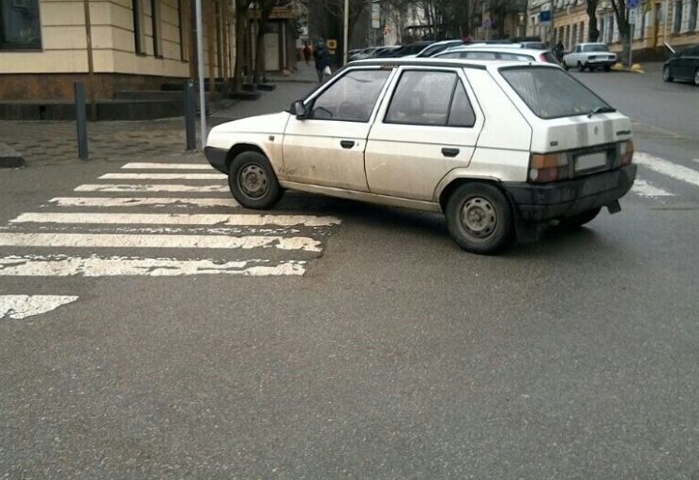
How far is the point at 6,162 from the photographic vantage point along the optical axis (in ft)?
38.9

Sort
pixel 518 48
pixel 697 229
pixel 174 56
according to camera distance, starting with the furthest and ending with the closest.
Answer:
pixel 174 56, pixel 518 48, pixel 697 229

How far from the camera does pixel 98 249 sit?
729 centimetres

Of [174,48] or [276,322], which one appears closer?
[276,322]

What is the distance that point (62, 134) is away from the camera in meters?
15.6

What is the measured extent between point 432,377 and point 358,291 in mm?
1689

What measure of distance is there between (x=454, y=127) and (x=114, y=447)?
431 centimetres

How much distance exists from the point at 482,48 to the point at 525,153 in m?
12.9

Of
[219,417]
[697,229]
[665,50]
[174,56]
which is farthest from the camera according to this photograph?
[665,50]

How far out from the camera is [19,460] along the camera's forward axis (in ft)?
11.7

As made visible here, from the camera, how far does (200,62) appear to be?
1377cm

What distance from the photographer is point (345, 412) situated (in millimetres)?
3999

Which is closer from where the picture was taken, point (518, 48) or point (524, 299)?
point (524, 299)

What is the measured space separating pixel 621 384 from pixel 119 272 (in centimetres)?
399

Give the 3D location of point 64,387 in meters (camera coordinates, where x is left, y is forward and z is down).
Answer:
(1.49, 4.33, 0.77)

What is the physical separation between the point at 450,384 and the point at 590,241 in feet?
12.0

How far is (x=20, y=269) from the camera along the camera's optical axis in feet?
21.8

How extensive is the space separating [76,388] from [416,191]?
3.79 metres

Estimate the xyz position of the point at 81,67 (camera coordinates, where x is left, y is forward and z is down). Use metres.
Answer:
(5.99, 18.63, -3.87)

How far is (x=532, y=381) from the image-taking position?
4367 mm

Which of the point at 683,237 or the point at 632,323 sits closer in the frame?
the point at 632,323

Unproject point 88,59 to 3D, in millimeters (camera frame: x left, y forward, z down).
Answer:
(5407, 17290, -3743)

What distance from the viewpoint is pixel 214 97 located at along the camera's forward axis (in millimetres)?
23789
